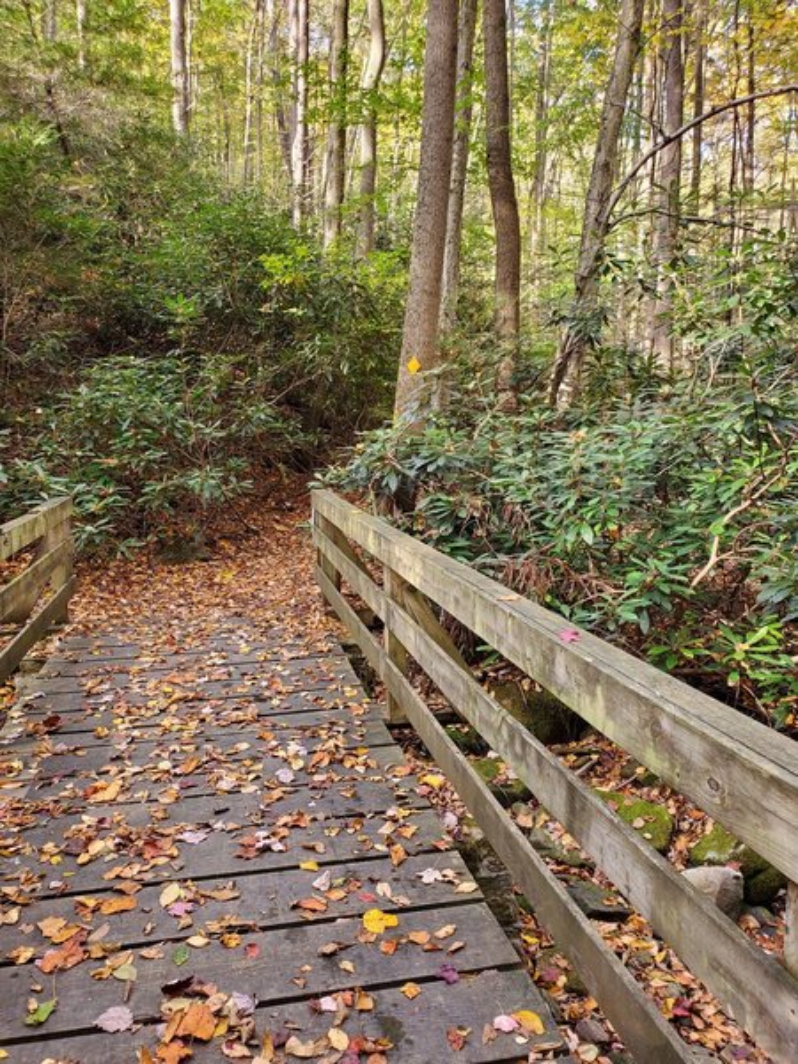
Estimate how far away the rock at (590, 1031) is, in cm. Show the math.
Opposite edges: (575, 1026), (610, 1037)
True span ≈ 11.4 cm
Span in pixels = √((610 − 575)² + (1037 − 1026)²) = 37 px
Focal length ≈ 770 px
Distance = focal length × true span ÷ span in pixels = 770 × 11.4 ÷ 37 = 237.2 cm
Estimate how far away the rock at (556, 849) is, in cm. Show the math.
Opposite edges: (529, 834), (590, 865)
True span ≈ 35.7 cm
Span in pixels = √((590 − 529)² + (865 − 834)²) = 68 px
Distance = focal length × true span ÷ span in pixels = 770 × 35.7 ÷ 68 = 404.3 cm
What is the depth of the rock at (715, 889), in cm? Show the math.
Opposite edges: (684, 870), (738, 918)
True span ≈ 33.7 cm
Span in pixels = √((738 − 684)² + (918 − 870)²) = 72 px
Distance = focal length × true span ÷ span in pixels = 770 × 33.7 ÷ 72 = 360.4 cm
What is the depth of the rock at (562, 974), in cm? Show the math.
Opposite edges: (543, 948), (582, 996)
True span ≈ 22.4 cm
Span in pixels = √((582 − 543)² + (996 − 948)²) = 62 px
Distance = focal length × true span ÷ span in pixels = 770 × 22.4 ÷ 62 = 278.2 cm
